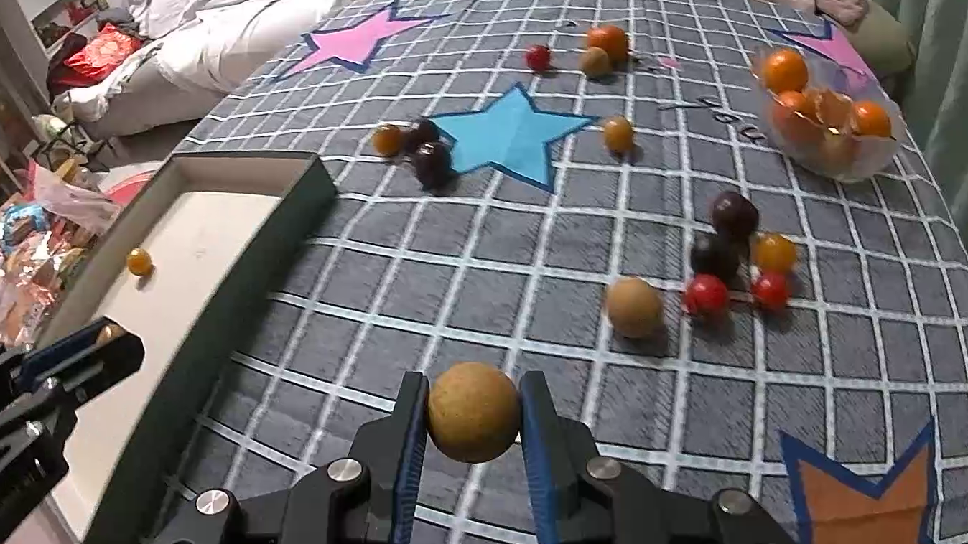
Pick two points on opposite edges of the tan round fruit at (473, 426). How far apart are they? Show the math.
Physical span ~ 2.6 cm
Opposite edges: (473, 362), (473, 462)
Span in the image = 462 - 362 = 100 px
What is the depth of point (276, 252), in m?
0.26
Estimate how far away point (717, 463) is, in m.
0.15
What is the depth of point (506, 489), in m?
0.16
